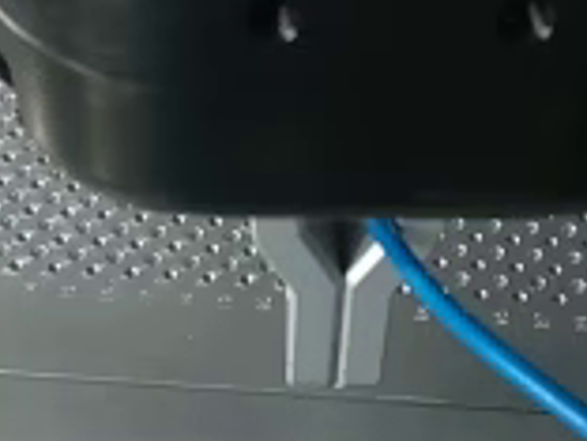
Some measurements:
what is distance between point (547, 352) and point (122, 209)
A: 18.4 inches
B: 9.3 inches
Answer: B
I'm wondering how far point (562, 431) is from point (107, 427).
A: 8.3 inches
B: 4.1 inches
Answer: A
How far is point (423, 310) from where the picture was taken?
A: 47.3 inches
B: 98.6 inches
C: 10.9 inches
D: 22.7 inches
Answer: D
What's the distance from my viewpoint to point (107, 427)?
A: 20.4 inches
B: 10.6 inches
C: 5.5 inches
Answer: A
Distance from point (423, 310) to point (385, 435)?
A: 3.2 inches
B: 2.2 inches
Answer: A
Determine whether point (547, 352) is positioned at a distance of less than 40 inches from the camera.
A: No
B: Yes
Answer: B
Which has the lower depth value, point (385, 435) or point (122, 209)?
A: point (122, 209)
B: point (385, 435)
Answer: B
